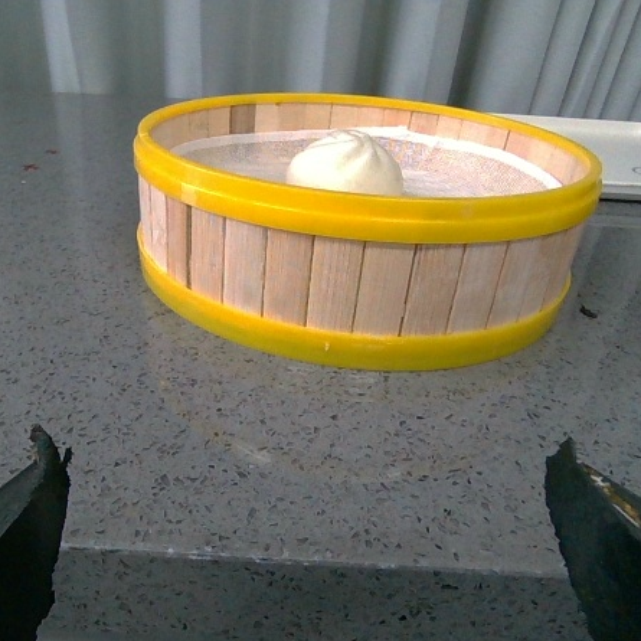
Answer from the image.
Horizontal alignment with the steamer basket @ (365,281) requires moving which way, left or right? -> Hmm, right.
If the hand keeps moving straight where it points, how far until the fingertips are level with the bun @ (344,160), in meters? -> 0.201 meters ahead.
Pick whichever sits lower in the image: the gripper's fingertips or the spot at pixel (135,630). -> The spot at pixel (135,630) is lower in the image.
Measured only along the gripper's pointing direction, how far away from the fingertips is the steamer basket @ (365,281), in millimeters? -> The steamer basket @ (365,281) is 114 millimeters ahead.
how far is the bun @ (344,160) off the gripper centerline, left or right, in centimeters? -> 3.6 centimeters right, more or less.
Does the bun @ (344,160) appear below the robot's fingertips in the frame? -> No.
